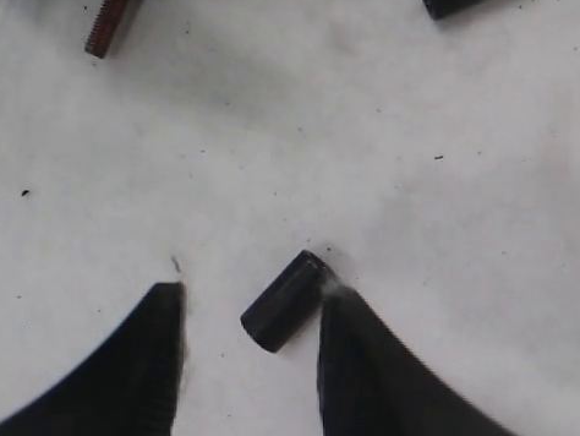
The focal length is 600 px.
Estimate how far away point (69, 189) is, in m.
0.250
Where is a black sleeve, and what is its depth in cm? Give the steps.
Pixel: (283, 300)
Edges: (253, 340), (325, 263)
Span in the image = sqrt((325 - 253)^2 + (340 - 263)^2) = 105 px
Real span: about 3.6 cm
Depth = focal length * real span / span in the image = 600 * 3.6 / 105 = 20.6 cm
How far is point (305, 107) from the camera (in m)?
0.222
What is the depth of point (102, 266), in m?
0.240
